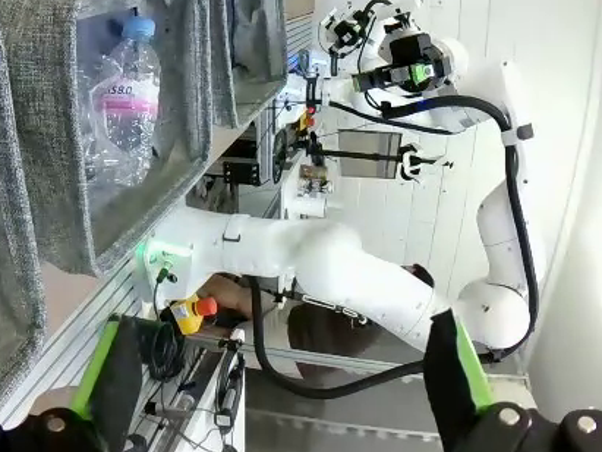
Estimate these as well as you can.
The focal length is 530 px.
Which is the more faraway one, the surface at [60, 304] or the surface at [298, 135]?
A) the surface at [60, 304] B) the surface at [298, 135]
B) the surface at [298, 135]
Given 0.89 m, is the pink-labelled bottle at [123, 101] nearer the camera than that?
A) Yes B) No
A) Yes
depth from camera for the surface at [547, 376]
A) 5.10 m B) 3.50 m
B) 3.50 m
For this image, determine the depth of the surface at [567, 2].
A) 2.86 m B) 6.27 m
A) 2.86 m
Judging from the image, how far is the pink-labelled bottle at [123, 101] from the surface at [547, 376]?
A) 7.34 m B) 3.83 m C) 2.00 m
B) 3.83 m
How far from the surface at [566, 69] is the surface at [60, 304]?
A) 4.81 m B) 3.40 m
B) 3.40 m
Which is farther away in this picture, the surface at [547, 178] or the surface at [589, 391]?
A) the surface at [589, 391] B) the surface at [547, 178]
B) the surface at [547, 178]
